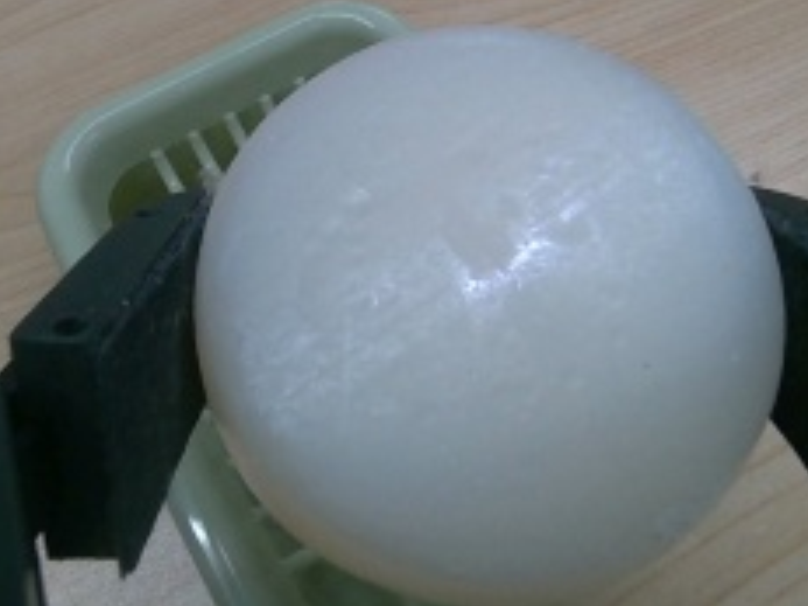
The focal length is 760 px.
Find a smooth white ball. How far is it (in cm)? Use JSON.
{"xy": [491, 295], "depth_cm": 6.9}
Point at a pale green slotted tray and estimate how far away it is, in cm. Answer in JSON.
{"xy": [162, 134], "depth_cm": 16.0}
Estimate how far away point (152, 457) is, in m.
0.075
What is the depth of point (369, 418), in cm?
6.8
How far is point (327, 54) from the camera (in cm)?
16.9
